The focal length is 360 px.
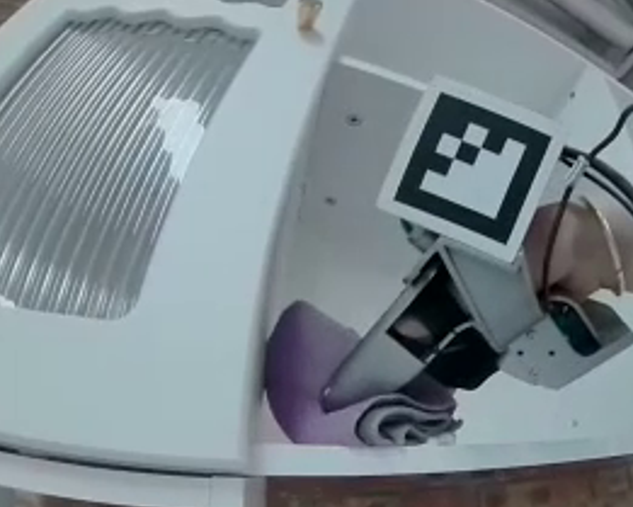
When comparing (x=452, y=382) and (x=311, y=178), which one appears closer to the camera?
(x=452, y=382)

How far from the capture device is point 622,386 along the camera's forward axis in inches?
11.97

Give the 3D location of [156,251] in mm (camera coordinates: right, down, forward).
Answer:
(-81, -3, 202)

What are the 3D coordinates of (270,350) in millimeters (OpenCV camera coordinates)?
(-28, 55, 221)

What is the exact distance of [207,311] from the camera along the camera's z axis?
18.6 cm

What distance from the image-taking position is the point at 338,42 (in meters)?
0.330

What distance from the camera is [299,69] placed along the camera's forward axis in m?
0.290

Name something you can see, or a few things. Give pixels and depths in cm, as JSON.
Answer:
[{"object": "shelf", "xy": [520, 454], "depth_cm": 17.4}]

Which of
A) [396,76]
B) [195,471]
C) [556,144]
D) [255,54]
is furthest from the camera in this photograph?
[396,76]

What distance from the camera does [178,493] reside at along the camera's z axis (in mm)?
158

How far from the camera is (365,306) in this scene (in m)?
0.487

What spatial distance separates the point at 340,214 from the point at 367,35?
316 mm

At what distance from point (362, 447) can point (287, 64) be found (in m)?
0.270

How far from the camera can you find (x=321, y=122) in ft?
1.298

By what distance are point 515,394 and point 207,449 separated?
44.6 centimetres

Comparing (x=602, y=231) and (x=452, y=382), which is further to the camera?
(x=452, y=382)

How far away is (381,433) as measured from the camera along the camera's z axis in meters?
0.184

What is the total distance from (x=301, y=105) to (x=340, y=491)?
0.429 metres
